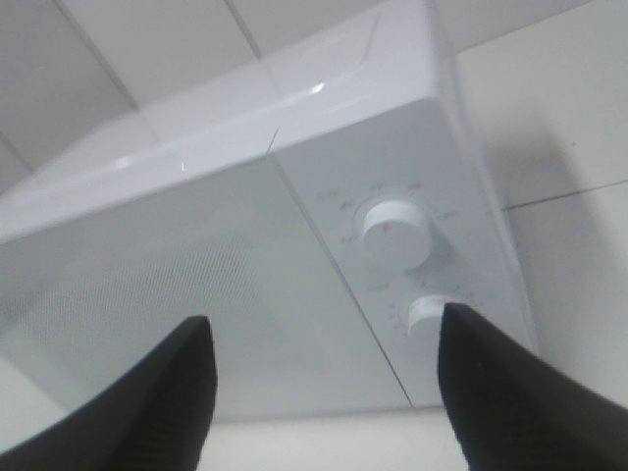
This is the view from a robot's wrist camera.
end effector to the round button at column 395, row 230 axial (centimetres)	13.0
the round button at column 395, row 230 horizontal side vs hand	right
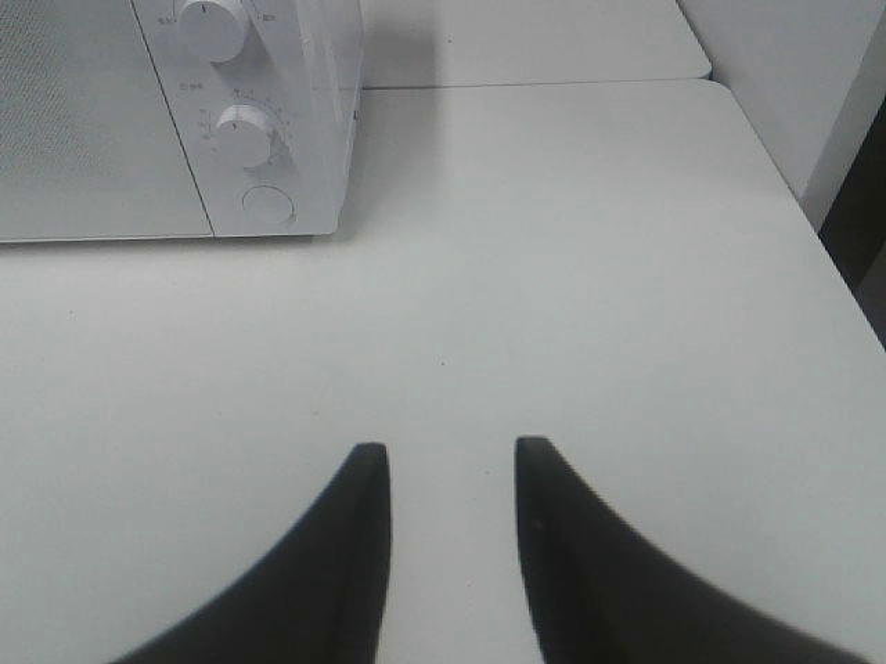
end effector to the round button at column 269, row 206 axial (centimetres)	39.2
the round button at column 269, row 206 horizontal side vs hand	left
